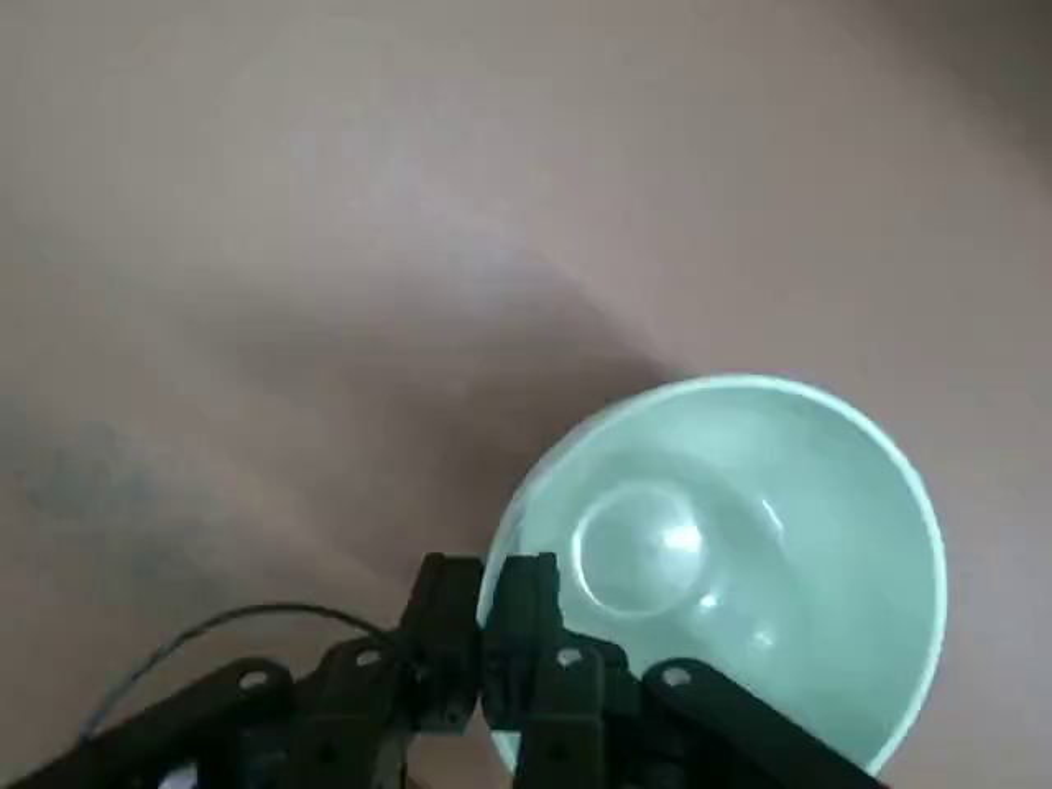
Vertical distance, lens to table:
21.6 centimetres
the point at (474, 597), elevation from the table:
9.4 centimetres
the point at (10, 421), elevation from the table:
0.0 centimetres
